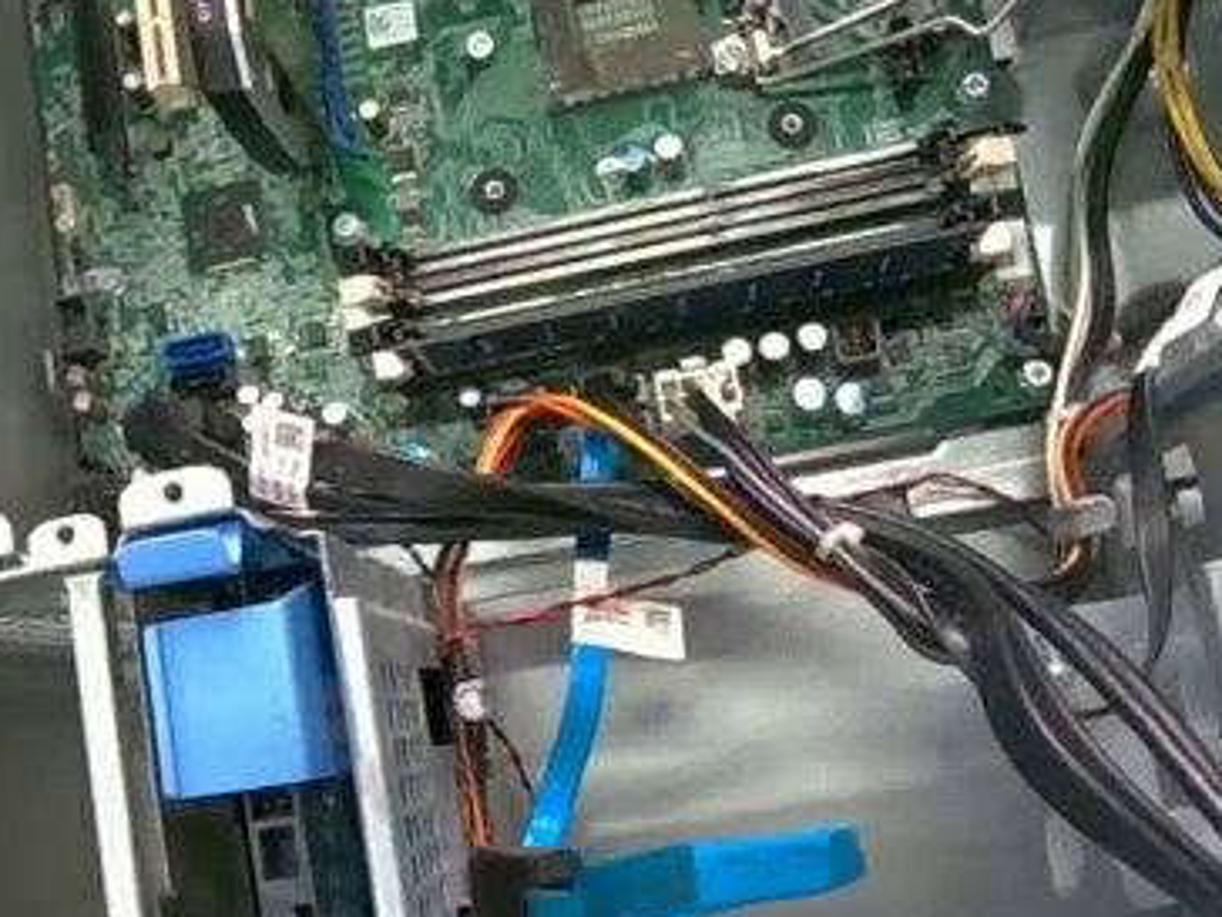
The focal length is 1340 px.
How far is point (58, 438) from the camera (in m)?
0.343
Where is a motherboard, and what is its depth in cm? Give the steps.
Location: (464, 89)
Edge pixels: (41, 124), (1011, 96)
Size in pixels = √((1011 − 41)² + (124 − 96)²) = 970 px
Physical size ≈ 25.3 cm
Depth = focal length × physical size / size in pixels = 1340 × 25.3 / 970 = 35.0 cm
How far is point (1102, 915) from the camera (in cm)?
31.7
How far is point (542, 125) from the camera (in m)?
0.340
